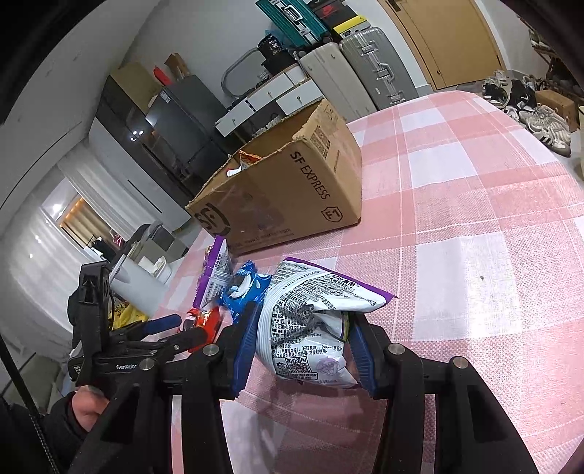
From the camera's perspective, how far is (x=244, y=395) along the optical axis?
0.616ft

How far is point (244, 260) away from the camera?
13.96 inches

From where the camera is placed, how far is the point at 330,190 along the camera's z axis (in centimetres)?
21.8

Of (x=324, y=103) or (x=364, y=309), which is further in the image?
(x=324, y=103)

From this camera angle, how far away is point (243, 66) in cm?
182.7

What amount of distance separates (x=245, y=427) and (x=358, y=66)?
221.8 cm

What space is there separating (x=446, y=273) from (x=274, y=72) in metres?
2.36

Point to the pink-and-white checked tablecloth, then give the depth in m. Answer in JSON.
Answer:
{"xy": [475, 226], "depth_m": 0.157}

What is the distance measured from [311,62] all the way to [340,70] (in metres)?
0.27

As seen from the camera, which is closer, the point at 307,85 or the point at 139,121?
the point at 307,85

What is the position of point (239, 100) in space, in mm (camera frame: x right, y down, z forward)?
(-678, -1639, 1940)

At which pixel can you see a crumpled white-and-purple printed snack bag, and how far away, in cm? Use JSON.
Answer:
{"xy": [314, 321], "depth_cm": 10.4}

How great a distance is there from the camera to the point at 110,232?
9.955 feet

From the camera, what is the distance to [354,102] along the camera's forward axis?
1.69 m

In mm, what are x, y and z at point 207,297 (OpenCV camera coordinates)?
(-131, 62, 284)

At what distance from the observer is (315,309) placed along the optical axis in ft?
0.33

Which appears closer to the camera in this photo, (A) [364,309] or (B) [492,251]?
(A) [364,309]

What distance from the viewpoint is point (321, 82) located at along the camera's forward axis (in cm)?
160.8

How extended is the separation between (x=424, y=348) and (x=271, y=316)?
4.32 inches
